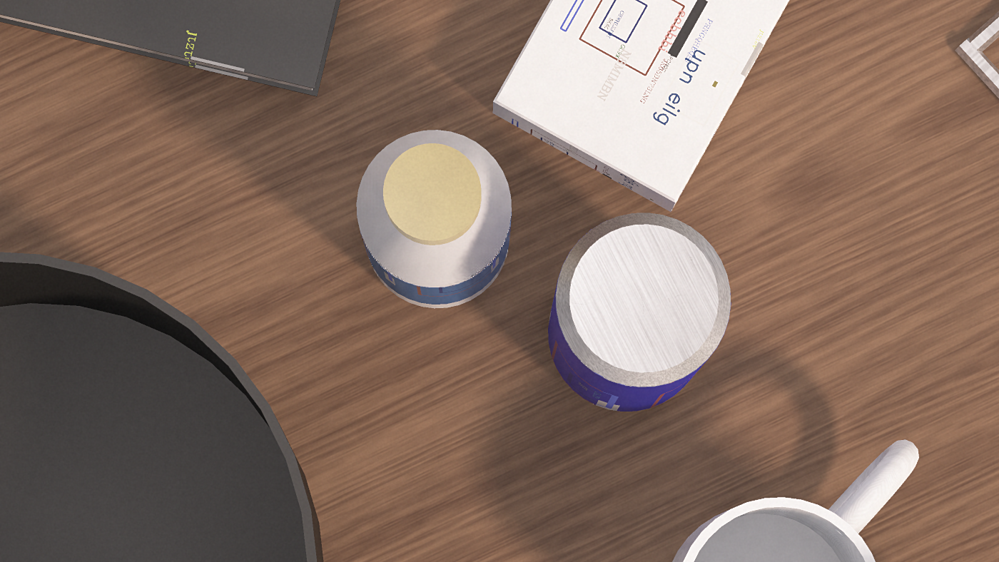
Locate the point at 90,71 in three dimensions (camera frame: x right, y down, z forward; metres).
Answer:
(-0.140, -0.072, 1.191)

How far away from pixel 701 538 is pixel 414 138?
156mm

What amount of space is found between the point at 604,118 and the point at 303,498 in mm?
182

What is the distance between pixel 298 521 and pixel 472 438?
0.214 feet

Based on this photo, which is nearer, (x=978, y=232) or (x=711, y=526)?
(x=711, y=526)

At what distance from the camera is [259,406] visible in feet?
3.493

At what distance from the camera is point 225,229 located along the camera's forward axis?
3.890ft

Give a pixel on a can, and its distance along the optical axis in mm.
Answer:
[637, 311], 1049 mm

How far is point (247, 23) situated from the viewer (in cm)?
117.3

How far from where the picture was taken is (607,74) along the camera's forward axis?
116.3cm

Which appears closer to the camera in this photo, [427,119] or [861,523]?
[861,523]

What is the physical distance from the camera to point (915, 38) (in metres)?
1.193

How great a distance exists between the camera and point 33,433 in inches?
46.24

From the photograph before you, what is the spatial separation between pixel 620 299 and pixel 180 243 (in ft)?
0.654

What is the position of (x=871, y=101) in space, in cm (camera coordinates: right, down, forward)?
(12.7, -6.1, 119.1)

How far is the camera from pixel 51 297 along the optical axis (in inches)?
45.63

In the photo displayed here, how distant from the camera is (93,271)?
1.068 meters
